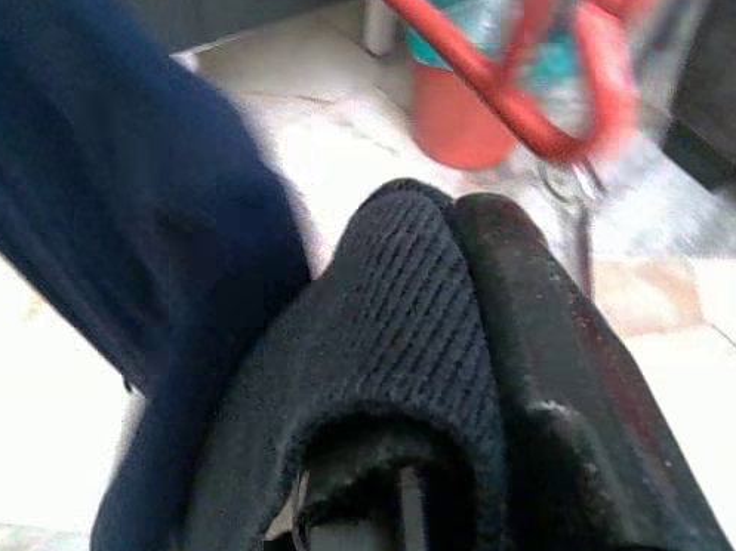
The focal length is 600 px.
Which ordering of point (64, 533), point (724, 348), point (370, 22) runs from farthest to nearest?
point (370, 22) → point (724, 348) → point (64, 533)

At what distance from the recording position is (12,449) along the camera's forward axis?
72.0cm

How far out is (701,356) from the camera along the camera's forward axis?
0.842 meters

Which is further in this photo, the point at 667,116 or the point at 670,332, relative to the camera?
the point at 667,116

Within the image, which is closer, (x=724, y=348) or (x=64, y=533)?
(x=64, y=533)

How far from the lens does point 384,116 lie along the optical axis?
104.4 centimetres

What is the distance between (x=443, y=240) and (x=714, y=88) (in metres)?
1.004

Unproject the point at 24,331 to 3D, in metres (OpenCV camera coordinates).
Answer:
(-0.458, 0.074, 0.803)

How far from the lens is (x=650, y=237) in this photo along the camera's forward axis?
946mm

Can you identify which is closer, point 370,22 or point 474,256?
point 474,256

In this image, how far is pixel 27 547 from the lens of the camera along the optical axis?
66.6cm

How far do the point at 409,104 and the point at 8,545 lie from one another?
2.804ft

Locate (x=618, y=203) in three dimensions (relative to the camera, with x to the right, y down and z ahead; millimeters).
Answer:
(405, -117, 979)

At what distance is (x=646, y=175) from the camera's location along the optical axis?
101.6cm

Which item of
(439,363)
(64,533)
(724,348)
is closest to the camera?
(439,363)

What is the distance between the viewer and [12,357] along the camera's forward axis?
78.2 centimetres

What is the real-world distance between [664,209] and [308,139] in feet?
1.934

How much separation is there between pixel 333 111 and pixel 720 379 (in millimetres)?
714

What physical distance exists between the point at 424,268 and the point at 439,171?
94.4 centimetres

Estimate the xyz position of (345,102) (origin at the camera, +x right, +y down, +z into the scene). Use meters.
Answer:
(-0.038, -0.304, 1.053)

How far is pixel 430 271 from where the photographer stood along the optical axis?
6.3 cm

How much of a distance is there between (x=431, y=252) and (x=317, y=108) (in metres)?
1.021

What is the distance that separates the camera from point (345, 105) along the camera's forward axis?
1.051 m
